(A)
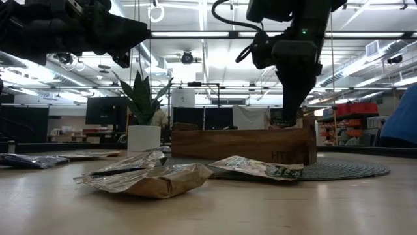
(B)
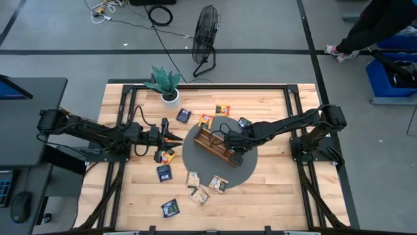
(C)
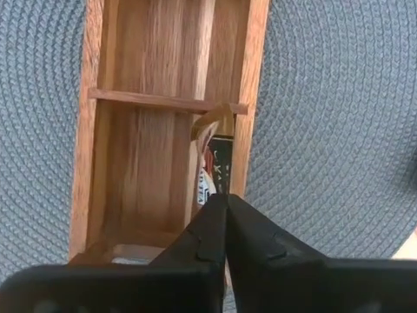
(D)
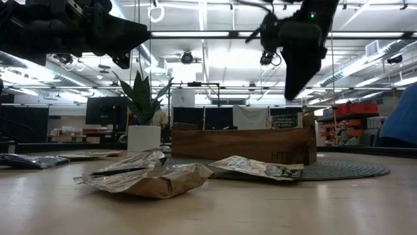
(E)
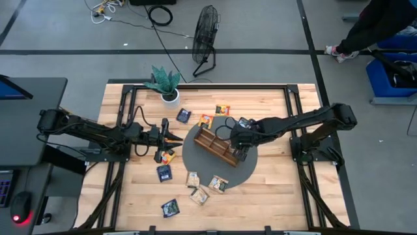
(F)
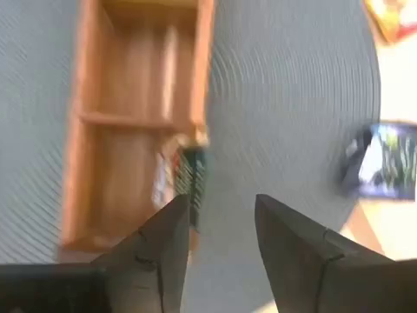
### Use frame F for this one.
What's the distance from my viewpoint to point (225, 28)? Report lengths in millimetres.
220 mm

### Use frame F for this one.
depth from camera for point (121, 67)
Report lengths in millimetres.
204 mm

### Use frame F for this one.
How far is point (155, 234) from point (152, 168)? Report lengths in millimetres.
140 mm

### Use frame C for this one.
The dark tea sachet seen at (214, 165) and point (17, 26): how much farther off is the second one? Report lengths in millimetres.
37 mm

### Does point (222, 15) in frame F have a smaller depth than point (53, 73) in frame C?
no

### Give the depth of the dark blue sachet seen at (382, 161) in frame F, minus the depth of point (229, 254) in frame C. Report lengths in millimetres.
127 mm

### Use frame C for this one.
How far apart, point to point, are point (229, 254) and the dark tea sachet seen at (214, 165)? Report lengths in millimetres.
45 mm

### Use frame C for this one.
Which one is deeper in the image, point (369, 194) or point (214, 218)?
point (369, 194)

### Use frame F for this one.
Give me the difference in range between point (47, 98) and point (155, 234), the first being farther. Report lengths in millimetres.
138 mm

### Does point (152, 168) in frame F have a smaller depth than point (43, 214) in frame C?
no

